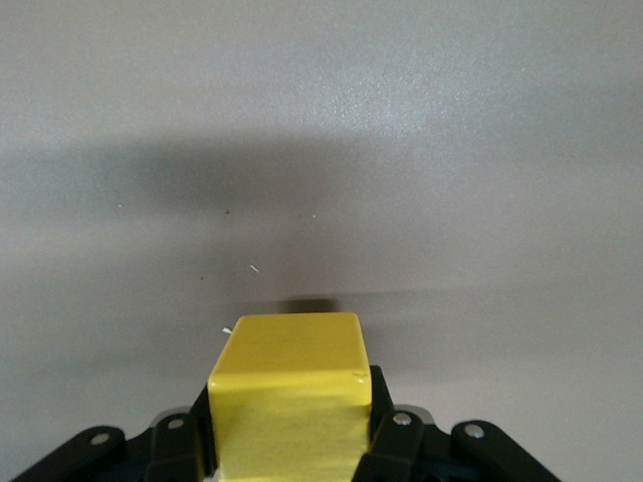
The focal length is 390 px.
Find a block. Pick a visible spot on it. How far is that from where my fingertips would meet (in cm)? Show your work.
Where the fingertips would meet: at (298, 384), depth: about 16.4 cm
Block: at (288, 382), depth: about 11.6 cm
Forward = object depth - fingertip depth = 11.6 - 16.4 = -4.8 cm
Right of the fingertips: about 0.0 cm
Down from the fingertips: about -1.8 cm
Distance = sqrt(forward^2 + right^2 + down^2) = sqrt((-4.8)^2 + 0.0^2 + (-1.8)^2) = 5.1 cm
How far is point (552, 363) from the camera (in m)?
0.196
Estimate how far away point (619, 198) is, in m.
0.175
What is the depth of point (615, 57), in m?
0.160
